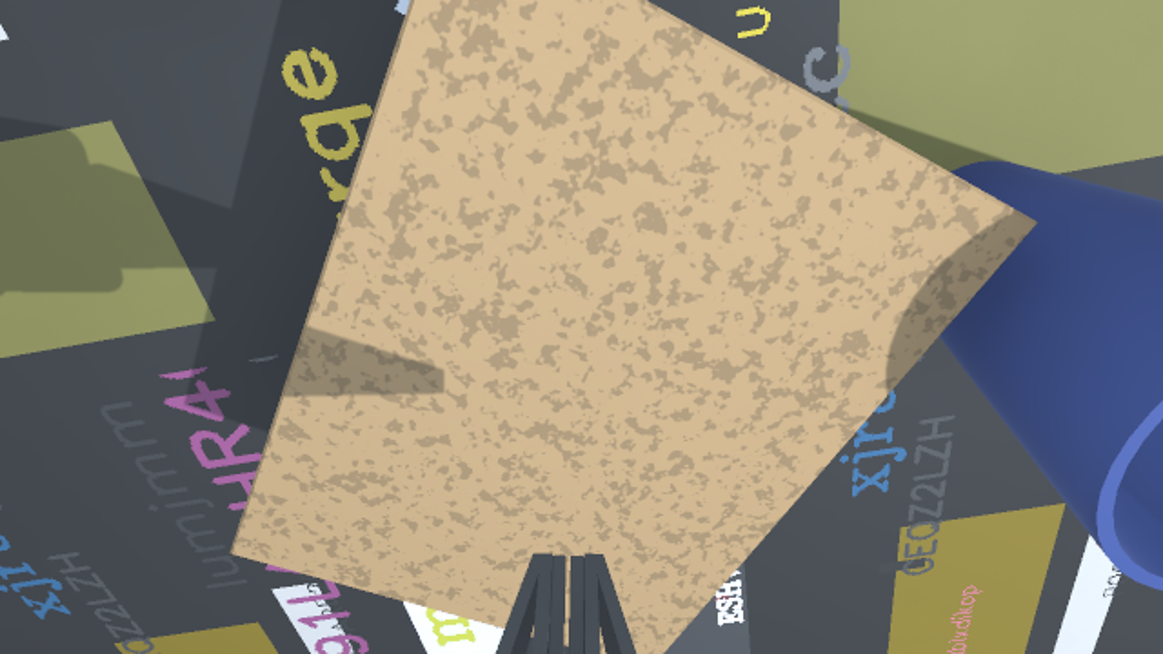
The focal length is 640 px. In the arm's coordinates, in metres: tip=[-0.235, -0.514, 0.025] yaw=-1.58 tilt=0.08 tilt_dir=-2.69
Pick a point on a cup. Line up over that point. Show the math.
Cup: pixel (1078, 351)
Spot straight below the gripper: (564, 385)
Offset right in the picture ≈ 0.101 m
Offset up in the picture ≈ 0.022 m
Picture right, in the arm's axes = (cos(yaw), sin(yaw)) = (cos(-1.58), sin(-1.58)) = (-0.009, -1.000)
Picture up, in the arm's axes = (-sin(yaw), cos(yaw)) = (1.000, -0.009)
Move = offset right × picture right + offset up × picture up = 0.101 × (-0.009, -1.000) + 0.022 × (1.000, -0.009) = (0.021, -0.101) m
New position = tip + move = (-0.235, -0.514) + (0.021, -0.101) = (-0.214, -0.615) m
Length of the move = √(0.021² + (-0.101)²) = 0.103 m
Already lined up (within 0.02 m)? 0.103 ≥ 0.02, so no
